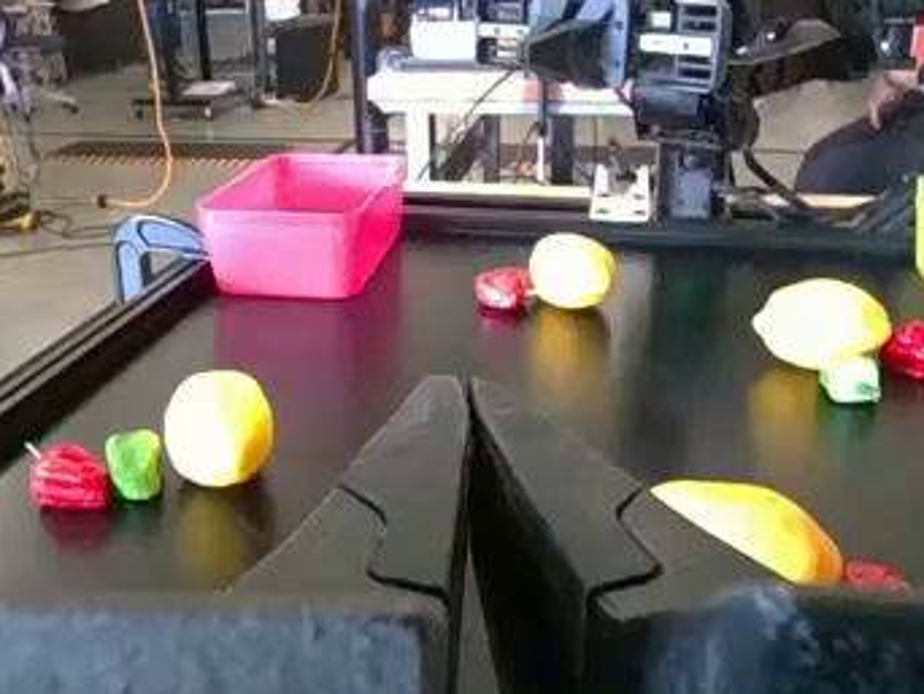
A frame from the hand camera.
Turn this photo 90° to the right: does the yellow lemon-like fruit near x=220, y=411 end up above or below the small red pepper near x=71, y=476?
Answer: below
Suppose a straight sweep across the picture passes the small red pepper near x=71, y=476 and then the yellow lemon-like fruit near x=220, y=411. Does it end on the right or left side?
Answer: right
